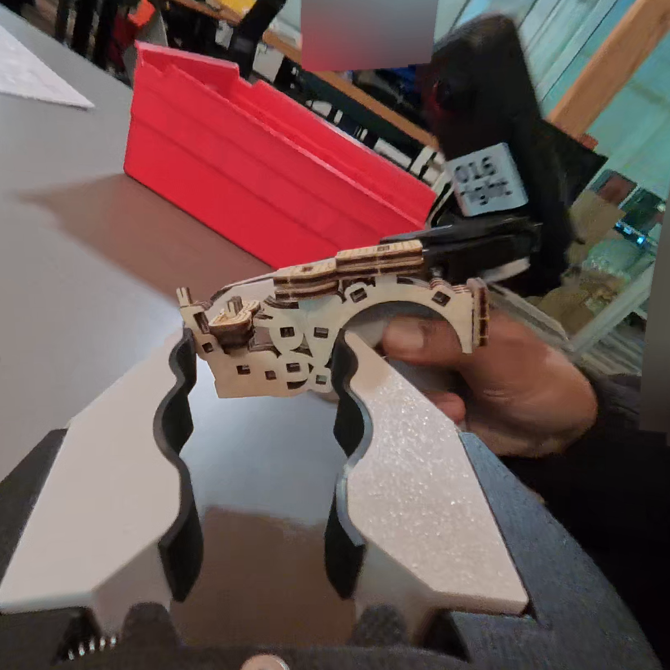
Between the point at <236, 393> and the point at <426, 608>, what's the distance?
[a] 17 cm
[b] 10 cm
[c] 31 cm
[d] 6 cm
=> [b]
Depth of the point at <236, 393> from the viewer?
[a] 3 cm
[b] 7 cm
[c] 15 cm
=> [c]
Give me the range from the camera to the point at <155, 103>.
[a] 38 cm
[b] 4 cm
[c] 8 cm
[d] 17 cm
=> [a]
